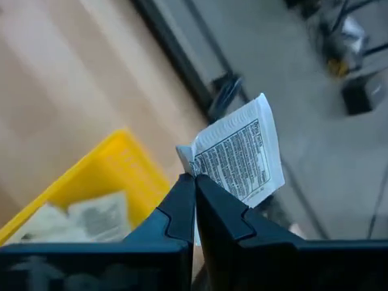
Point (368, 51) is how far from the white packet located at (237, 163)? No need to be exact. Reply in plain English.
Straight line: 3.4 metres.

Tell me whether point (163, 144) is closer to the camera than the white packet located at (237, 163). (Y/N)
N

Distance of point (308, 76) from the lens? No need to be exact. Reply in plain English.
2.3 metres or so.

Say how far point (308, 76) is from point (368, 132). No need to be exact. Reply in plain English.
I'd say 1.2 metres.

